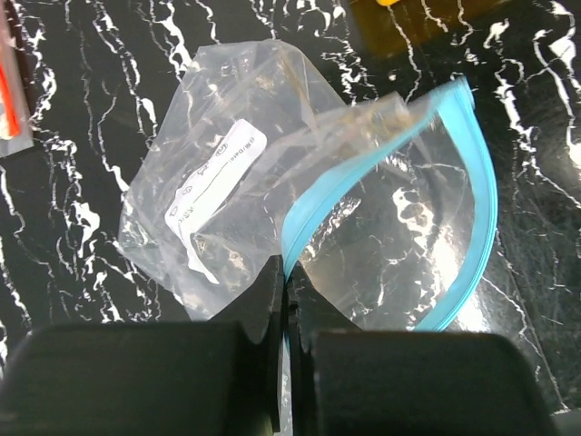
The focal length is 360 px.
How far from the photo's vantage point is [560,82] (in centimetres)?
25.8

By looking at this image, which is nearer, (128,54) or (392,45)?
(392,45)

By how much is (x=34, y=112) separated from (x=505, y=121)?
1.488 ft

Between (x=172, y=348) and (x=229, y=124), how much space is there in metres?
0.271

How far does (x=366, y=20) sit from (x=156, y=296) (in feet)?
1.025

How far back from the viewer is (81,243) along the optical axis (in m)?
0.364

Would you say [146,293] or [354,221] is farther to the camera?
[146,293]

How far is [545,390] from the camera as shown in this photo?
266mm

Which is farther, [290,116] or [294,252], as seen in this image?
[290,116]

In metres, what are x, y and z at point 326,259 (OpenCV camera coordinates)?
(0.025, 0.028, 0.257)

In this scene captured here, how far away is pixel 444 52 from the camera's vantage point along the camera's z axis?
0.276 m

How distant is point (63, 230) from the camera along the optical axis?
14.54 inches

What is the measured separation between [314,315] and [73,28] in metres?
0.419

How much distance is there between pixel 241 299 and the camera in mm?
101

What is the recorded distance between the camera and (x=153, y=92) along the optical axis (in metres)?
0.339

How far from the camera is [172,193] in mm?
305

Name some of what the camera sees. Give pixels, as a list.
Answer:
- teal-blue zipper (481,181)

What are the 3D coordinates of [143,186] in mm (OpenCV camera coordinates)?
(-142, -33, 338)
